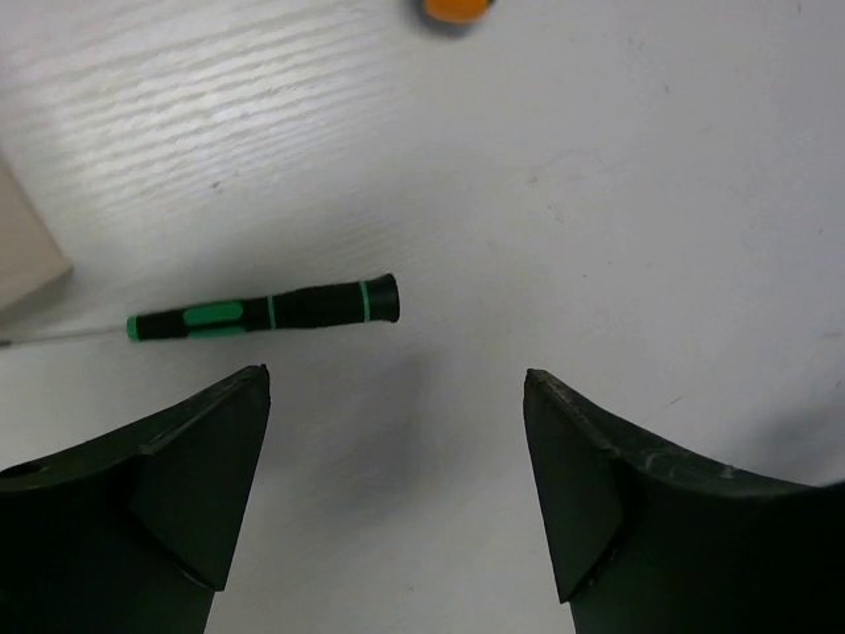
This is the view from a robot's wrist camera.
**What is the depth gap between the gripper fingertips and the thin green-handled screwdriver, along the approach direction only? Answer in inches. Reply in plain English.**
Roughly 2.0 inches.

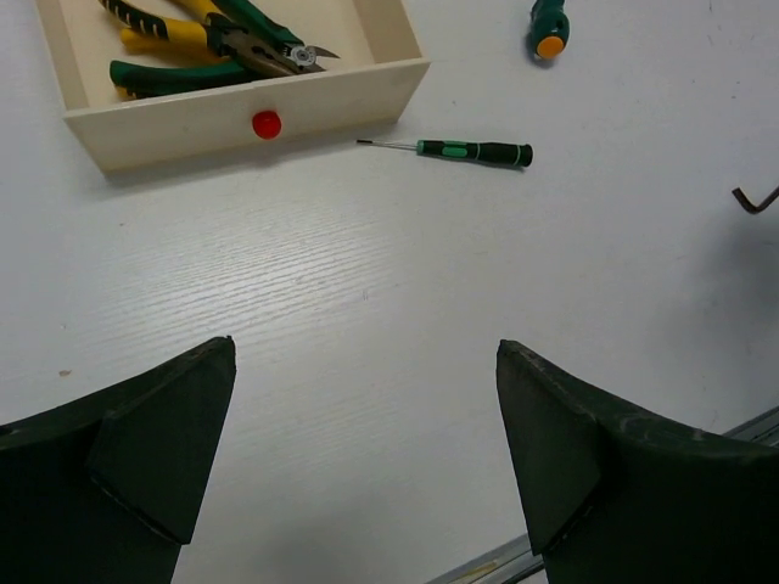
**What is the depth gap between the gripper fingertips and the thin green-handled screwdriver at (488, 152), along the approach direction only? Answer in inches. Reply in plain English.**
Roughly 10.1 inches.

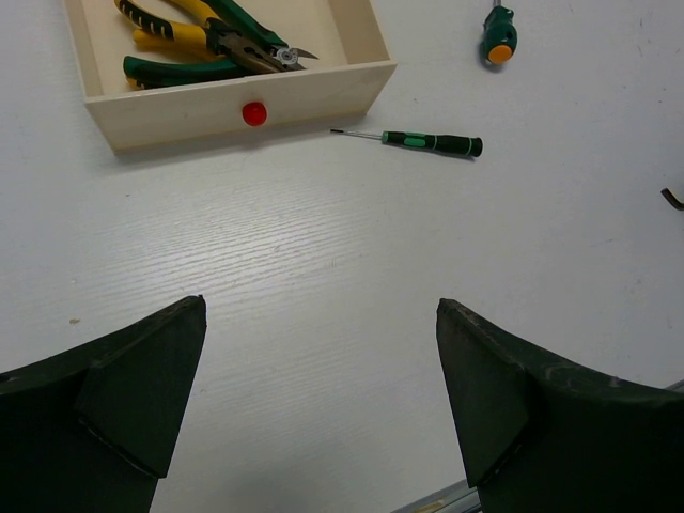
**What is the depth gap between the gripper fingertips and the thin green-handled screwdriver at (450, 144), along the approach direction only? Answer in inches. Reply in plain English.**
Roughly 10.0 inches.

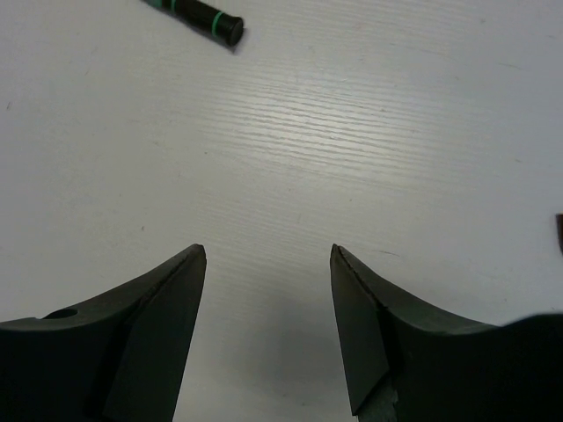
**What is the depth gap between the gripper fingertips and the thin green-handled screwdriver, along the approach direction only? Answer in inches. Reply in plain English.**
Roughly 6.1 inches.

